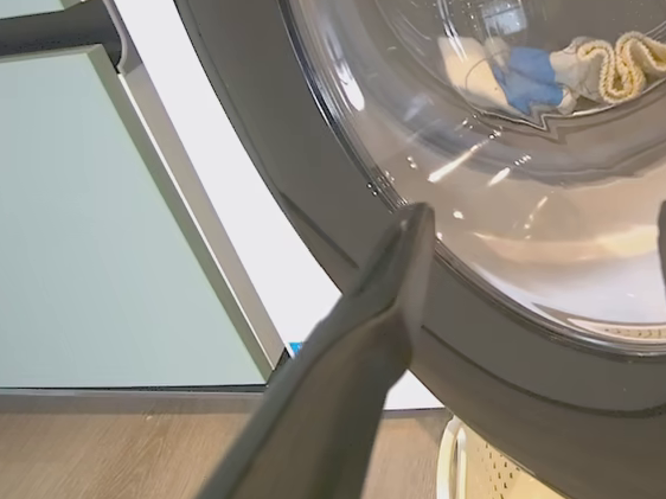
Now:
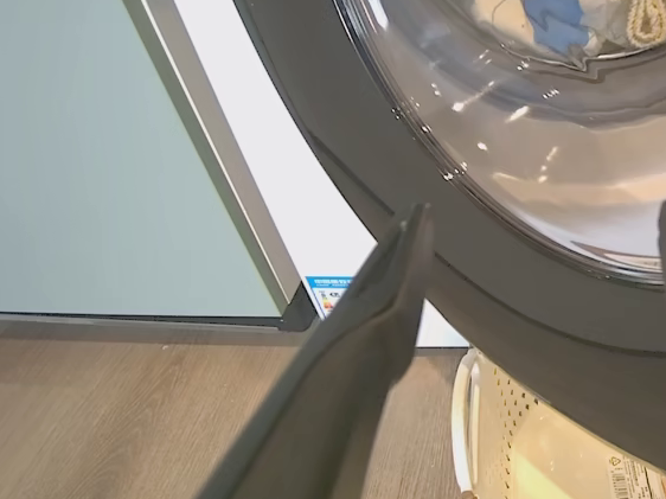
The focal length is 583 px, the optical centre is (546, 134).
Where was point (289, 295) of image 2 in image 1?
[273, 361]
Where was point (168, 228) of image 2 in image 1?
[149, 299]
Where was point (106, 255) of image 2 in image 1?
[86, 328]
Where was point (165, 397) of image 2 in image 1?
[148, 471]
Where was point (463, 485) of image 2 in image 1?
out of view
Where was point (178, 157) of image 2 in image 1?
[157, 229]
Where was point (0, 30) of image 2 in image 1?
out of view
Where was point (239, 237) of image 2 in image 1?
[221, 306]
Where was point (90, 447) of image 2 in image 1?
out of view
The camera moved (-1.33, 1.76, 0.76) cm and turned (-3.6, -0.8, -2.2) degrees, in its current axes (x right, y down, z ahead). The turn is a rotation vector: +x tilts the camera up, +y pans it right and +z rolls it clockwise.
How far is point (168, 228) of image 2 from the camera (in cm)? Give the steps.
Match in image 1: (149, 299)
Lens distortion: too large to triangulate
Depth by eye ≈ 54.1 cm
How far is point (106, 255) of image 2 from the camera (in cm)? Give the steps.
Match in image 1: (86, 328)
Lens distortion: too large to triangulate
Depth by eye ≈ 57.2 cm
